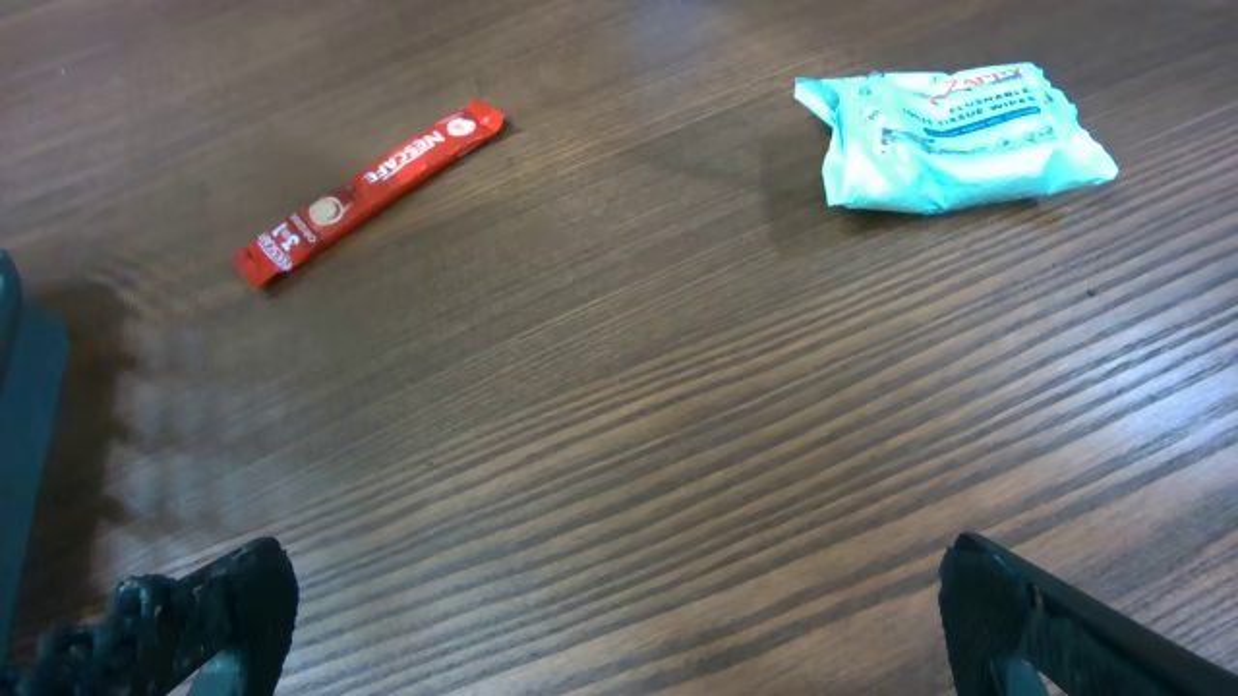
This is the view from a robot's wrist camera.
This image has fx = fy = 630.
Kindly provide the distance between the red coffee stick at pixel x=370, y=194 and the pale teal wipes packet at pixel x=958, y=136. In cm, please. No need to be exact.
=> 28 centimeters
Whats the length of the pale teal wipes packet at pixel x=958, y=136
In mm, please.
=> 111 millimeters
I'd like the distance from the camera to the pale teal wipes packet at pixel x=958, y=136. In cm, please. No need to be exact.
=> 27 centimeters
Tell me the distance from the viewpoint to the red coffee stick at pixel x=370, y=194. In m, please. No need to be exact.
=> 0.32 meters
